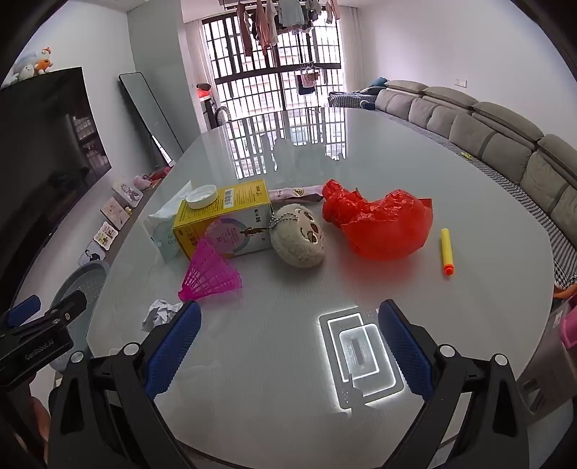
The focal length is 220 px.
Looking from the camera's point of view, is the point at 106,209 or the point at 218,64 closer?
the point at 106,209

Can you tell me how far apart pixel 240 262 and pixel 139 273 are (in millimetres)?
168

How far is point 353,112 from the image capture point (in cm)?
89.0

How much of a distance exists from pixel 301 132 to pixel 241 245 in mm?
557

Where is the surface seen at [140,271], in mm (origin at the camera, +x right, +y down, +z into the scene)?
(-230, 38, 283)

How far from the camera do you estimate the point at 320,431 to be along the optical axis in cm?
12.8

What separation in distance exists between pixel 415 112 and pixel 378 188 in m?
2.301

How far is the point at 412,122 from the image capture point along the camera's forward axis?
1.913 metres

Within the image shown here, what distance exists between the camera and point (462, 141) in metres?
1.269

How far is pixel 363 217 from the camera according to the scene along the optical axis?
201mm

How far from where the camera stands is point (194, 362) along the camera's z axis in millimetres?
182

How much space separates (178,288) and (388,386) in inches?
10.07

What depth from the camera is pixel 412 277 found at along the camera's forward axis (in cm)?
22.2

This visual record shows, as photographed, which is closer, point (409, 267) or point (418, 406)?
point (418, 406)

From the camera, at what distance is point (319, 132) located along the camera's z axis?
25.26 inches

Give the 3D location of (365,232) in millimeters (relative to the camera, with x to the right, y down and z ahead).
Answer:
(72, -14, 202)

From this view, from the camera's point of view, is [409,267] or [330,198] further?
[330,198]

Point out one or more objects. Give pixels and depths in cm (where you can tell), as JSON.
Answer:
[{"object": "white cap", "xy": [202, 196], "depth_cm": 25.0}, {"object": "grey sofa", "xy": [505, 144]}, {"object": "pink shuttlecock", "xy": [209, 274], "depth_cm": 21.6}, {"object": "white packet", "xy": [166, 223], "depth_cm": 26.1}, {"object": "chain", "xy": [282, 218]}, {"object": "snack wrapper", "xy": [296, 192], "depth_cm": 33.2}]
